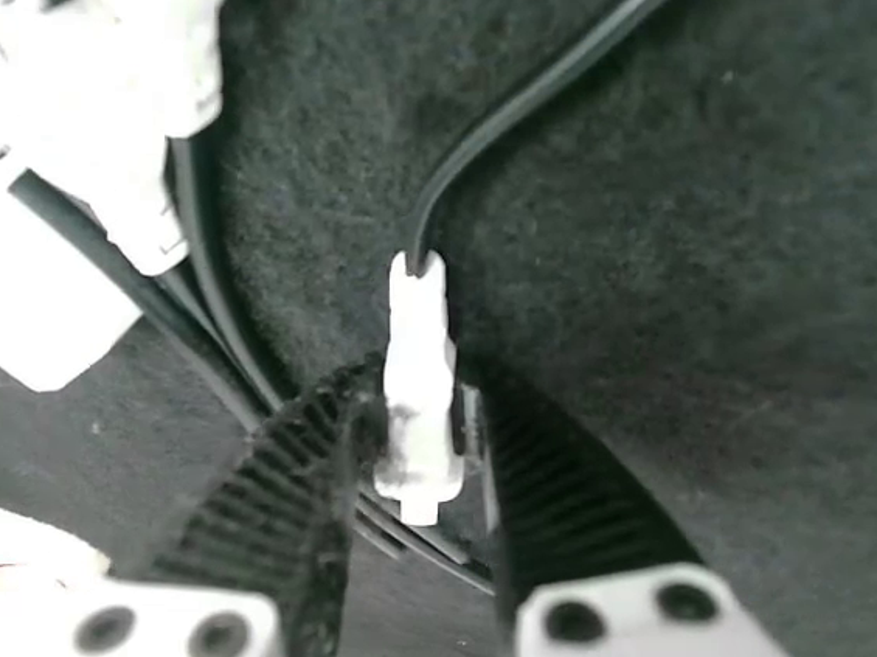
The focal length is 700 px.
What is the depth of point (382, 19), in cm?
8.3
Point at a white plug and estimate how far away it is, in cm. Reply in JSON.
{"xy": [418, 368], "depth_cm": 11.0}
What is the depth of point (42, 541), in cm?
23.9
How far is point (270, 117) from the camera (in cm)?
9.6
